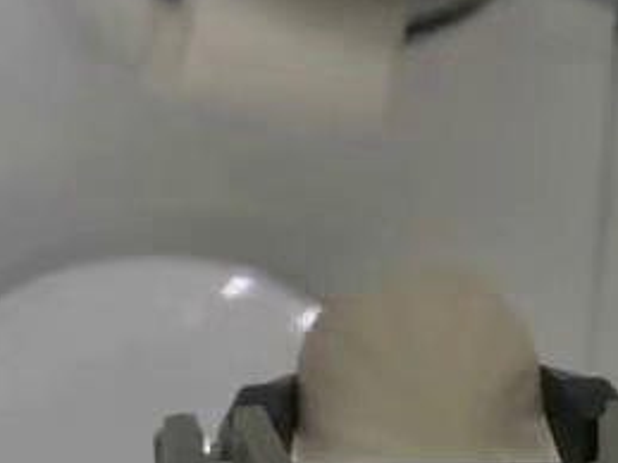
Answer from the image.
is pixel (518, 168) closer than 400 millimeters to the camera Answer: nope
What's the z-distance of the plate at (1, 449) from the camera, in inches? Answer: 17.2 inches
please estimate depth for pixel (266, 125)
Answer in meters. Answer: 0.489 meters
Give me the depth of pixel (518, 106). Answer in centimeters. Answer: 54.5 centimeters
